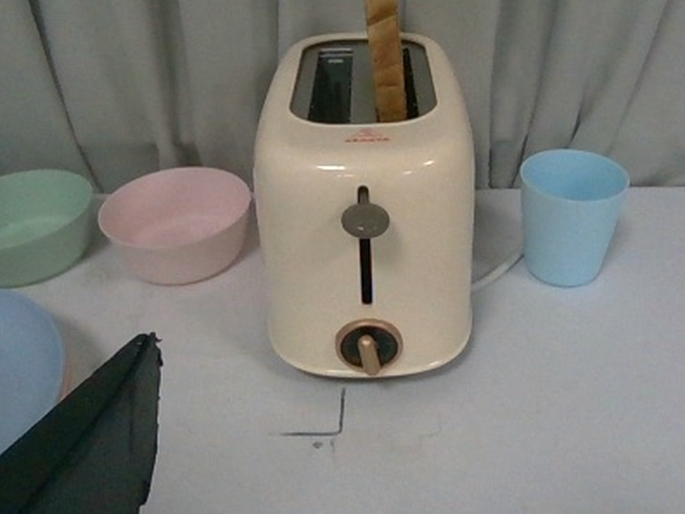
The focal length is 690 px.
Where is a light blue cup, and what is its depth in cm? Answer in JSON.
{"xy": [554, 217], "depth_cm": 47.6}
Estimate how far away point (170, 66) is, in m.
0.56
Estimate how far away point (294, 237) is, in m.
0.38
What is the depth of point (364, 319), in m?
0.39
